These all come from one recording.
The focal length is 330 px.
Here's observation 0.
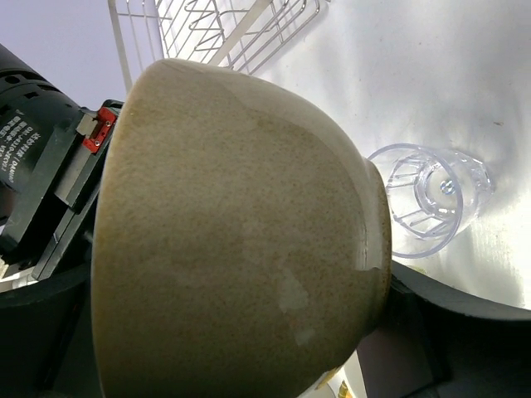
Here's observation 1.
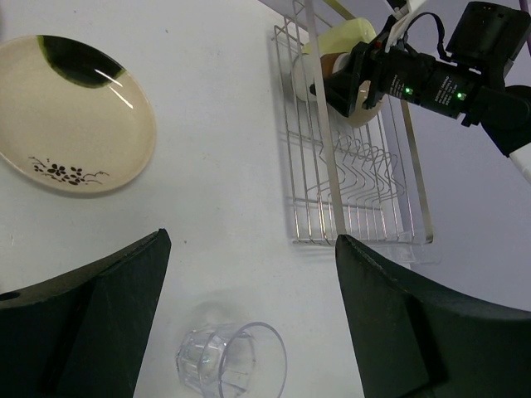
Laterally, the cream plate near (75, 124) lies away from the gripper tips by 180 mm to the left.
